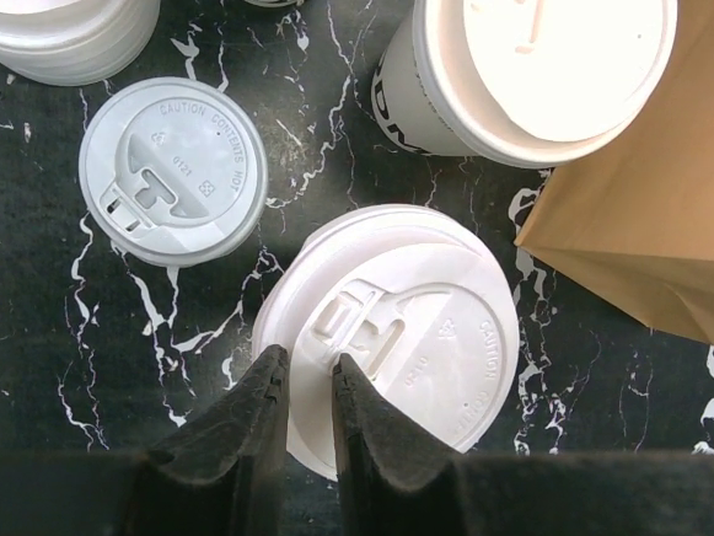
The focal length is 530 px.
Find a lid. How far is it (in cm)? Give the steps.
Position in the image: (172, 153)
Endpoints: (145, 82), (202, 261)
Span in pixels = √((202 − 145)² + (261 − 82)²) = 188 px
Actual span ≈ 8.6 cm
Distance from the camera = focal length × actual span / span in pixels = 530 × 8.6 / 188 = 24.2 cm
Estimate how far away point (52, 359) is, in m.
0.266
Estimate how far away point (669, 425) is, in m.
0.344
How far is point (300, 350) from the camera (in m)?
0.145
